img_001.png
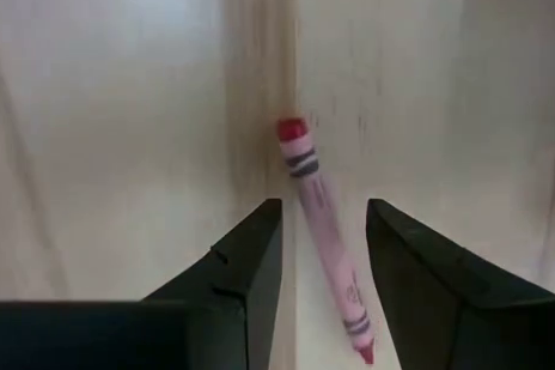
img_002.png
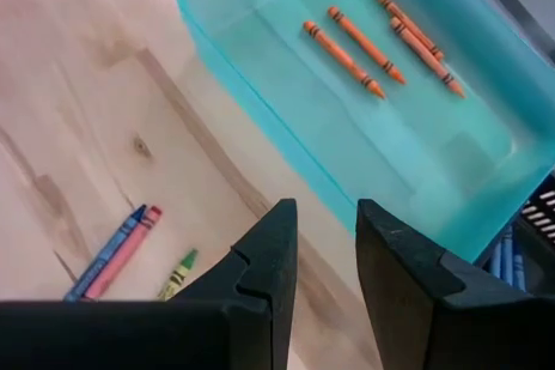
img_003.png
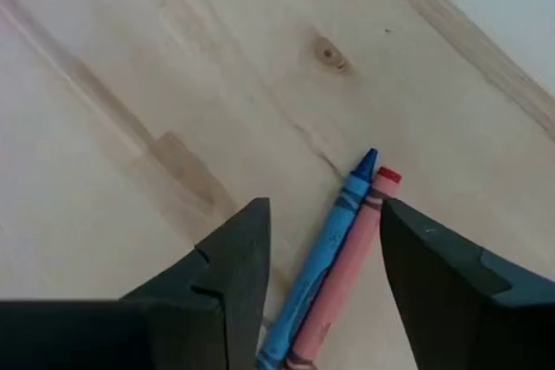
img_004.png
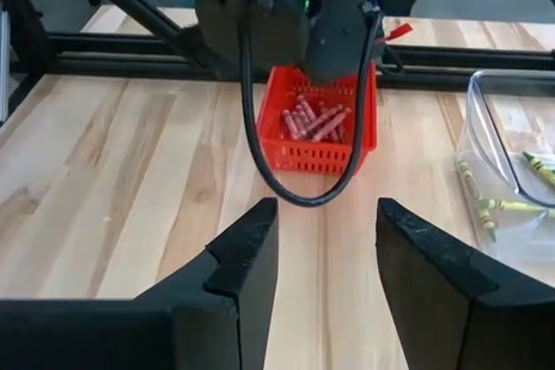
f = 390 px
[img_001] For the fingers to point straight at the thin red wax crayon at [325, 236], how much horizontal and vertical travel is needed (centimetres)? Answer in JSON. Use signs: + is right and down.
{"right_cm": -0.2, "down_cm": 1.1}

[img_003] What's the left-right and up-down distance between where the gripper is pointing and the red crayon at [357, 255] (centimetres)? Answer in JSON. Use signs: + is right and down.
{"right_cm": 1.0, "down_cm": 2.5}

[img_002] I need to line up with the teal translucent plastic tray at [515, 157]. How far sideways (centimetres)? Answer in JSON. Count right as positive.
{"right_cm": 17.2}

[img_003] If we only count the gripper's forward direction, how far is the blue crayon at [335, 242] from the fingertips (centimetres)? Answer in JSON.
{"result_cm": 2.0}

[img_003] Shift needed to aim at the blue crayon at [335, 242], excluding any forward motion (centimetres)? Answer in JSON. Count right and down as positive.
{"right_cm": 0.3, "down_cm": 2.0}

